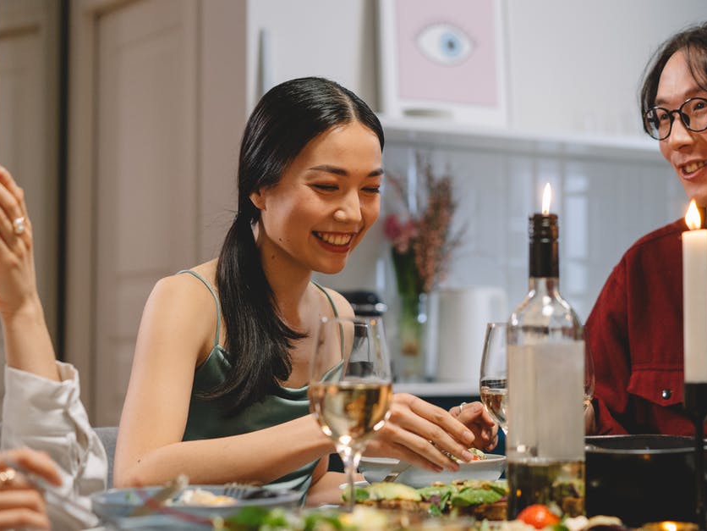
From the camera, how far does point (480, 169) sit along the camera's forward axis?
3860mm

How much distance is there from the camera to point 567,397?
0.93 metres

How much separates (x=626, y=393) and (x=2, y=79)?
3123mm

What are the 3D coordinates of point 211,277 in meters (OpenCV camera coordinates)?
(-0.25, 0.02, 1.77)

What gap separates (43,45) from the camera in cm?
430

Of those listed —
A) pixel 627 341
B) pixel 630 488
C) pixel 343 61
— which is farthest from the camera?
pixel 343 61

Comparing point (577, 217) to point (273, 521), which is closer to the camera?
point (273, 521)

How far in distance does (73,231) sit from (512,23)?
2035 mm

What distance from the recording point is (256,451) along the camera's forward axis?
4.39ft

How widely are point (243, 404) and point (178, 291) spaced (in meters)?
0.23

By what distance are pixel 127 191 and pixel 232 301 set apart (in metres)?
2.50

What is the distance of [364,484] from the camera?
141cm

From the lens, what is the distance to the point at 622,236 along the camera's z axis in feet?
13.5

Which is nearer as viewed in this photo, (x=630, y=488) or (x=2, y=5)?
(x=630, y=488)

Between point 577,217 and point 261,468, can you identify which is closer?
point 261,468

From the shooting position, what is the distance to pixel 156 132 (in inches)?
155

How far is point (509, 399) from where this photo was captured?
0.95 meters

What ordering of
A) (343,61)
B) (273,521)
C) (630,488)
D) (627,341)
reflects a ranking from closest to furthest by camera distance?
(273,521) → (630,488) → (627,341) → (343,61)

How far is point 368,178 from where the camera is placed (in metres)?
1.78

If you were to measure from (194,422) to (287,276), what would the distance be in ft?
1.07

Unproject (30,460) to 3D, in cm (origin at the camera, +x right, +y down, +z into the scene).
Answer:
(-28, 17, 87)

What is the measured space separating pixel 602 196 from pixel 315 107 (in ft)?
8.45

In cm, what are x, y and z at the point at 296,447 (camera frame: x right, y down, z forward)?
(-8, 24, 132)
